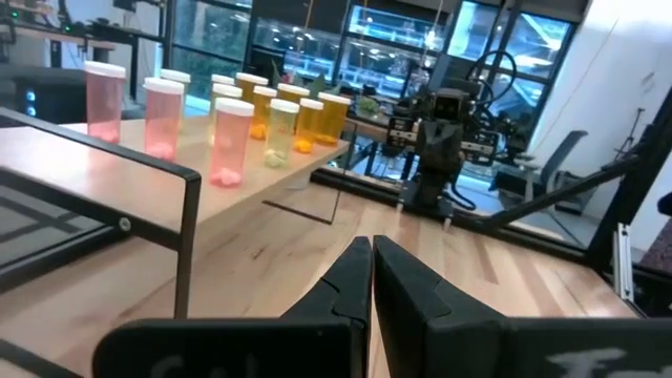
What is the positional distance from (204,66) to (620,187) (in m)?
5.143

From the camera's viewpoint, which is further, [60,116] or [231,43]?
[231,43]

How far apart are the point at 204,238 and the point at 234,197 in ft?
0.150

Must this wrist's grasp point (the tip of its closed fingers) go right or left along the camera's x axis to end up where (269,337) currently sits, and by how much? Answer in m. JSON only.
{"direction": "left", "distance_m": 0.017}

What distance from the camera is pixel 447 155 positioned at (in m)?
0.561

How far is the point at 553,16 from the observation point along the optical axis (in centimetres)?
386.6

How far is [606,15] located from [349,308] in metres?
4.923

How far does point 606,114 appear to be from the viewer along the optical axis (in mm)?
3674

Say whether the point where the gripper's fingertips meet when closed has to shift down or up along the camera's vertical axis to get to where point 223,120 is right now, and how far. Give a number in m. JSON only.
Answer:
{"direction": "up", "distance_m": 0.069}

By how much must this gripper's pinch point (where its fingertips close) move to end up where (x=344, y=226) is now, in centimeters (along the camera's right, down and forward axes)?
(0.0, 4.1, 49.5)

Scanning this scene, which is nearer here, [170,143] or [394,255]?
[394,255]

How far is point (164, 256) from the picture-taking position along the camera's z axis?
39.7 cm

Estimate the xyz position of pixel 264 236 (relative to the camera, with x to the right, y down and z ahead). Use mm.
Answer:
(-111, 65, 500)

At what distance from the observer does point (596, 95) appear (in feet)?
12.078

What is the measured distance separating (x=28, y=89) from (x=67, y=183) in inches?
135.14

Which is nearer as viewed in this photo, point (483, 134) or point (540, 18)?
point (483, 134)

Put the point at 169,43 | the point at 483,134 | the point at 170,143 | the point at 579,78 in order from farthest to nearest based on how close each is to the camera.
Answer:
the point at 169,43 > the point at 579,78 > the point at 483,134 > the point at 170,143

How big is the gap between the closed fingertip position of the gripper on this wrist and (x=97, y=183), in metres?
0.188

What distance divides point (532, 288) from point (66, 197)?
0.608m

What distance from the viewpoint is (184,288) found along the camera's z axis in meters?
0.190

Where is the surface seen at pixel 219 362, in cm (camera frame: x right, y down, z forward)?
(-1.3, 1.9, 3.7)

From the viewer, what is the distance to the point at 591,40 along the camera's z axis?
3657 mm

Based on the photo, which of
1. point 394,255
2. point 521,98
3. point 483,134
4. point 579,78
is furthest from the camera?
point 521,98

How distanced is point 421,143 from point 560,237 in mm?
472

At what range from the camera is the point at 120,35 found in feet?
12.583

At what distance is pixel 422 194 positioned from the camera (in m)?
0.751

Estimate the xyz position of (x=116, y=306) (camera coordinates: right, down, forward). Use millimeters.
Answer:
(-206, 105, 311)
